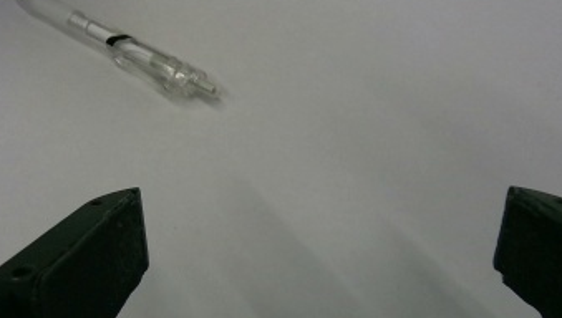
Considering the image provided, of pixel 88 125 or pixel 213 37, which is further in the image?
pixel 213 37

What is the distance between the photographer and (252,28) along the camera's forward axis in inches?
7.47

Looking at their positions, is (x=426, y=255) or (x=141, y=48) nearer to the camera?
(x=426, y=255)

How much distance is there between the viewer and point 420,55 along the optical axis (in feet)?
0.571

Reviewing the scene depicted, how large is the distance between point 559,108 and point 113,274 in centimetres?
18.1

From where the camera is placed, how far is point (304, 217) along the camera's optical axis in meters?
0.134

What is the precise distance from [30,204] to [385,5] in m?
0.192

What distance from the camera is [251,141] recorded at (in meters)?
0.153

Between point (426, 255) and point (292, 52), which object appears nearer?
point (426, 255)

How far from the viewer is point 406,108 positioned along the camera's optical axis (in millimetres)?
158

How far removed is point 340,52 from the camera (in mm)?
178

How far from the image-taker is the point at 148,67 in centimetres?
17.4

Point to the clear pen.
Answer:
(113,45)

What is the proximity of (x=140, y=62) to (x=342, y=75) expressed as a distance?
3.80 inches

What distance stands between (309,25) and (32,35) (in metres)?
0.148

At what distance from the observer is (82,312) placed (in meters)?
0.064

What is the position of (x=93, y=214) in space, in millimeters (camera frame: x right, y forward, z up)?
(-39, 74, -12)

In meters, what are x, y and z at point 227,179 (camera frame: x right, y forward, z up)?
(-0.021, 0.144, -0.008)
